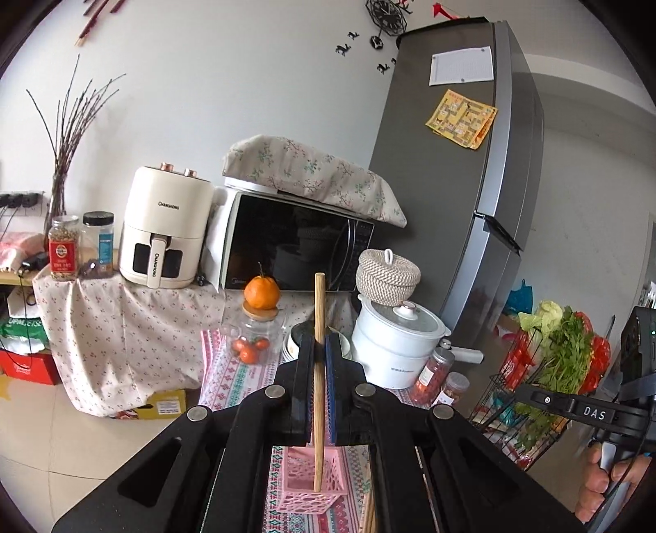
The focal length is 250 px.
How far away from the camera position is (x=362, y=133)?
1.030 metres

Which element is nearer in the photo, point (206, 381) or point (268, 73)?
point (206, 381)

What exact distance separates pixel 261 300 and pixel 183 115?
0.688 meters

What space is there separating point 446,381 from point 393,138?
983mm

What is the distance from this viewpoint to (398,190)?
37.62 inches

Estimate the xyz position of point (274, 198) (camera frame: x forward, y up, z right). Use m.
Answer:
(0.597, 0.195, -0.114)

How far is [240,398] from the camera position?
44.1 cm

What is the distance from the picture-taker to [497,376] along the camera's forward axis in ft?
1.813

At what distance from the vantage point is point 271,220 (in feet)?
1.996

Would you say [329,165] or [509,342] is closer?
[329,165]

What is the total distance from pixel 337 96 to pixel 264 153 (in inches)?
26.64

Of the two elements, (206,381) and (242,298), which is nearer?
(206,381)

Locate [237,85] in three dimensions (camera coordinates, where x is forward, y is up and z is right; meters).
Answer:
(0.677, 0.687, -0.300)

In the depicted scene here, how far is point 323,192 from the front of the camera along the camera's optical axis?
64.2 centimetres

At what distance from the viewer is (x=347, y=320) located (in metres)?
0.947

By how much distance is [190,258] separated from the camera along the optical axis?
1.962 ft

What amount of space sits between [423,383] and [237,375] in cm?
43.9

